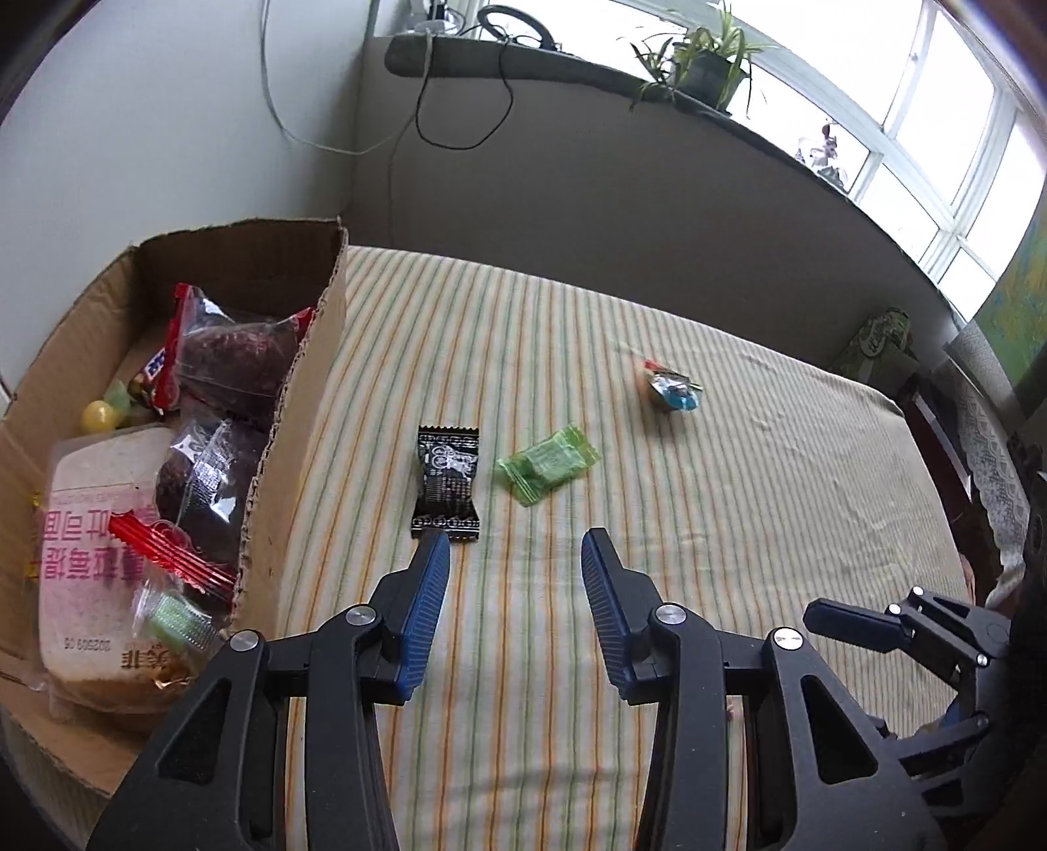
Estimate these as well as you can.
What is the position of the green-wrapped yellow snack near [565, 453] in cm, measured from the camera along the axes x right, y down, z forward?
(2.4, 0.9, 19.5)
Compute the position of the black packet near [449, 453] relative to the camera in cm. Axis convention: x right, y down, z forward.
(-3.0, 0.8, 17.6)
